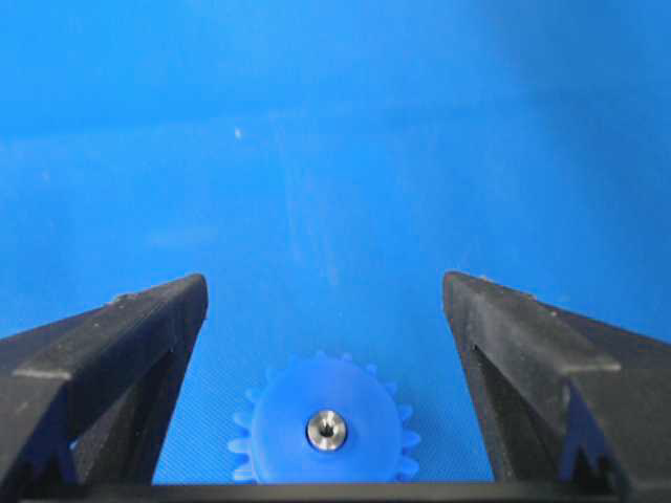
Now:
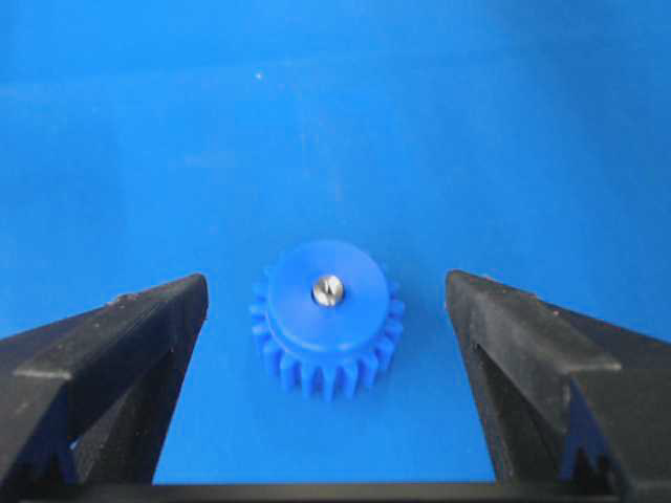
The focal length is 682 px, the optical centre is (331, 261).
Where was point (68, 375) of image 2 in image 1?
on the gripper
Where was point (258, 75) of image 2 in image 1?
[238, 132]
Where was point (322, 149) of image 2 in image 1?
[313, 219]
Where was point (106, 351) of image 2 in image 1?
on the gripper
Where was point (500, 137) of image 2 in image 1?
[518, 201]
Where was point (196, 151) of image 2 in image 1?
[167, 224]
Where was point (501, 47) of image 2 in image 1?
[513, 94]
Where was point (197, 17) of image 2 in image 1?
[168, 63]
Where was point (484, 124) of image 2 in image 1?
[499, 185]
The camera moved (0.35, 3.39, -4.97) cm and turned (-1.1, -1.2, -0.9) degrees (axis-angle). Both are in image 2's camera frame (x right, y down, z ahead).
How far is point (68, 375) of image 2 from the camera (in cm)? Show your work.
Match in image 1: it moves with the camera, so can't triangulate
Depth by eye ≈ 8.7 cm
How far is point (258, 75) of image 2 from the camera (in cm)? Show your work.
Match in image 1: (238, 132)
Lens distortion: small
With the camera's turn undone = (238, 132) rotated by (1.1, 1.2, 0.9) degrees = (254, 117)
Parallax in y = 117 − 75 = 42 px
Pixels from centre = 117 − 261 = -144 px
Depth = (focal length × move down − pixels from centre × move ahead) / parallax = (682 × 3.39 − (-144) × (-4.97)) / 42 = (2311.98 − 715.68) / 42 = 1596.3 / 42 = 38.0 cm
